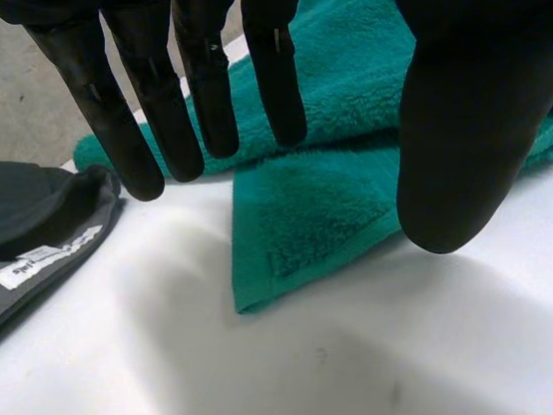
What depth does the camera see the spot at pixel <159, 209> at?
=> approximately 25.1 centimetres
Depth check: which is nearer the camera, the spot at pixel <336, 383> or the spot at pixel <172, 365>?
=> the spot at pixel <336, 383>
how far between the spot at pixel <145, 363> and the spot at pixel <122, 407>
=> approximately 1.7 centimetres
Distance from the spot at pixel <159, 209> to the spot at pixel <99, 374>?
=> approximately 11.6 centimetres
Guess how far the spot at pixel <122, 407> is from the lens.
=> approximately 14.2 centimetres
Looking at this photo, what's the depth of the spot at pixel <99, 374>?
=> approximately 15.8 centimetres
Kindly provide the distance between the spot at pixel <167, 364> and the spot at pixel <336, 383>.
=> approximately 6.8 centimetres
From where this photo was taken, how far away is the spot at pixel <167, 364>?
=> approximately 14.9 centimetres
